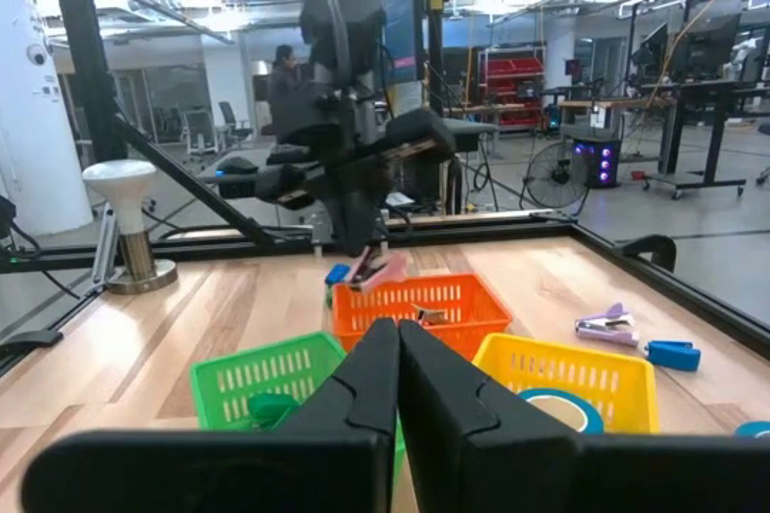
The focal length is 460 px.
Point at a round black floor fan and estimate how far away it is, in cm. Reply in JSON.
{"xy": [556, 180], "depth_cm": 340.0}
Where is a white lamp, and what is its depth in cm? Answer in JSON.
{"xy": [119, 178], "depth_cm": 59.6}
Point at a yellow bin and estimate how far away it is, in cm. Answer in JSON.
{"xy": [606, 378], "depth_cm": 32.9}
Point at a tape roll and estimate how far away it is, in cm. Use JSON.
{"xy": [559, 403], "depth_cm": 33.1}
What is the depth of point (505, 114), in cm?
415.7
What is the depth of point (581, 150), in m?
3.53
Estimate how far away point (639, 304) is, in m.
0.52
